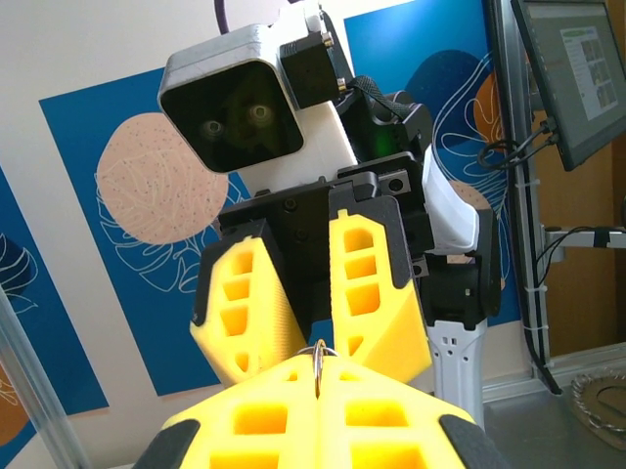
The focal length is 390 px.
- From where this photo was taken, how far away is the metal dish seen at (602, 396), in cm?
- 69.0 cm
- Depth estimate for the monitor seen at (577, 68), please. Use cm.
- 55.3 cm
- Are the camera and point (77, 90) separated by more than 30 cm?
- yes
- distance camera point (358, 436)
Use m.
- 0.061 m
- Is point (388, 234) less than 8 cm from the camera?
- no
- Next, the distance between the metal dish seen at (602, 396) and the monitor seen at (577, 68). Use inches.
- 22.4 in
